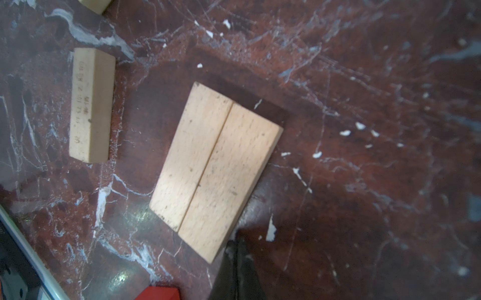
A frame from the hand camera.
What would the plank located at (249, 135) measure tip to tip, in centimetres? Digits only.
7.4
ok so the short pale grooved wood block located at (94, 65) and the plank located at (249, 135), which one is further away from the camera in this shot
short pale grooved wood block
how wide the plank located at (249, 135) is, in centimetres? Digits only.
2.5
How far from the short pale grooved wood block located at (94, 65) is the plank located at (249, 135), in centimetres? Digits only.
12.0
